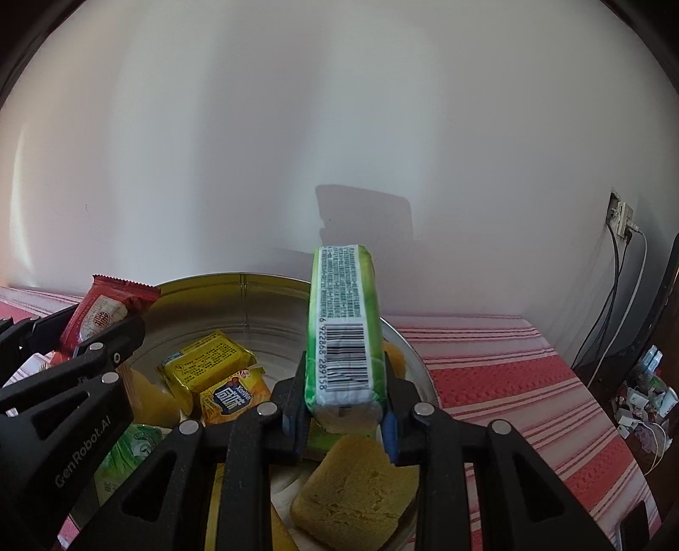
**Do you think point (317, 100) or point (301, 385) is closer to the camera?**
Point (301, 385).

**Work out how far point (178, 336) is from the camera's viewpoint.**
0.209 m.

**Identify whichever of point (503, 330) and point (394, 228) lies farther from the camera.**
Point (503, 330).

**Relative to the camera, is point (532, 334) farther off than point (265, 215)? Return a boolean.**
True

**Tell me how far it is between point (301, 385) and point (532, 334).**
0.364 m.

